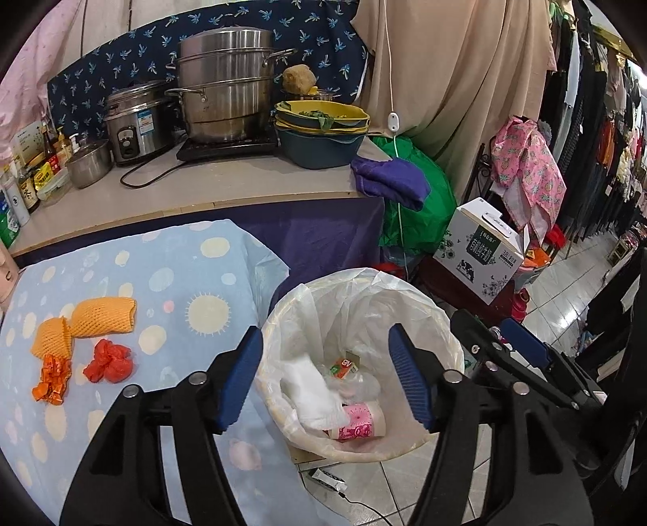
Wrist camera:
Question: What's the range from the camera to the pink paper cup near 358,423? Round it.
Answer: roughly 32 centimetres

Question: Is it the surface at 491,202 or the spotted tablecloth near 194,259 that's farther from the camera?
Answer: the surface at 491,202

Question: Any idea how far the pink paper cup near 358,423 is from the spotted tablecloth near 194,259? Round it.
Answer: roughly 37 centimetres

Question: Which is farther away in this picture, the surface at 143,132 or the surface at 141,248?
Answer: the surface at 143,132

